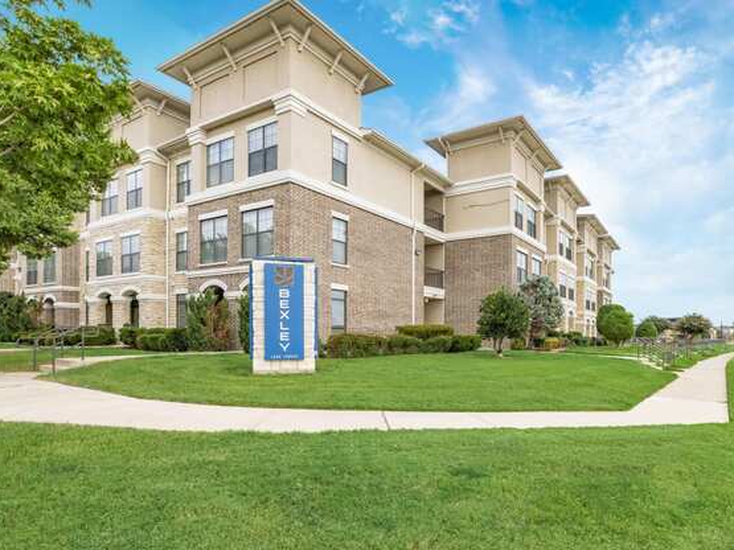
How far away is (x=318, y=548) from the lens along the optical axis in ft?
10.3

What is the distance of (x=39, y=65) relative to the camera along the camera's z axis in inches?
277

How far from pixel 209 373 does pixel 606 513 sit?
9.10 m

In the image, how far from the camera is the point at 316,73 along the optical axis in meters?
18.6

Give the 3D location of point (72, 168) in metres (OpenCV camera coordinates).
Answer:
(-4.88, -1.76, 7.63)

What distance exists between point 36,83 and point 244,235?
41.2ft

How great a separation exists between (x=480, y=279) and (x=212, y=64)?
17.3 meters

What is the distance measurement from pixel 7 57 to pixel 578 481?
885 cm

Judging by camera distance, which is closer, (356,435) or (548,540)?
(548,540)

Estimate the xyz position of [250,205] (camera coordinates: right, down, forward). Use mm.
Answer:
(-4572, -2723, 18432)

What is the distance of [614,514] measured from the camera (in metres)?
3.82

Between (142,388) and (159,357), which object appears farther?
(159,357)

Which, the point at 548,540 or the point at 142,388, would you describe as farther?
the point at 142,388

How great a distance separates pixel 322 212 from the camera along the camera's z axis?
18757mm

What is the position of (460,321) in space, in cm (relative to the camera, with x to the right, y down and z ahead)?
(523, 263, 2703)

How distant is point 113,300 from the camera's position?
2392 cm

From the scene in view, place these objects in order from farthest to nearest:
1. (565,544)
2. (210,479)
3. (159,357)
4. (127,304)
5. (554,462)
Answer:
(127,304) > (159,357) > (554,462) > (210,479) > (565,544)

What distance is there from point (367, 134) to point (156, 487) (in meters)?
18.8

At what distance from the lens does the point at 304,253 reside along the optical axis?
17881mm

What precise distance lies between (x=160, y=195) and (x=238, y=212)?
23.0 feet

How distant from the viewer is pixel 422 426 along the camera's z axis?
257 inches

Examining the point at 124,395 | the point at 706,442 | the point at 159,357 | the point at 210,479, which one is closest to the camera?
the point at 210,479

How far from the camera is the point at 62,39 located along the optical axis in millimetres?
7994
